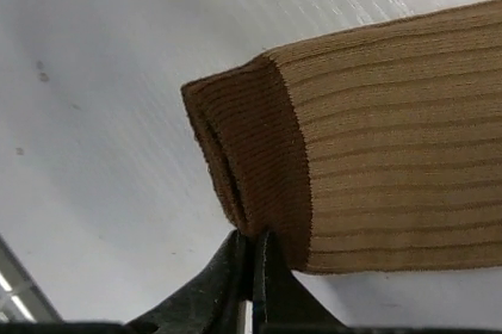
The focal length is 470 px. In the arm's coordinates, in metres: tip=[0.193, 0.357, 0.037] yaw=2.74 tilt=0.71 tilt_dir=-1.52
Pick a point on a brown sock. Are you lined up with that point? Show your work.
Brown sock: pixel (466, 137)
Spot straight below the gripper: (281, 218)
Gap right in the image ≈ 0.061 m
Gap up in the image ≈ 0.033 m
Image right, in the arm's axes = (cos(yaw), sin(yaw)) = (cos(2.74), sin(2.74)) = (-0.920, 0.391)
Image up, in the arm's axes = (-sin(yaw), cos(yaw)) = (-0.391, -0.920)
Move = gap right × image right + gap up × image up = 0.061 × (-0.920, 0.391) + 0.033 × (-0.391, -0.920) = (-0.069, -0.007) m
Goal = tip + move = (0.193, 0.357) + (-0.069, -0.007) = (0.124, 0.350) m
Distance to move = √((-0.069)² + (-0.007)²) = 0.069 m
Lined up (within 0.02 m)? 0.069 ≥ 0.02, so no
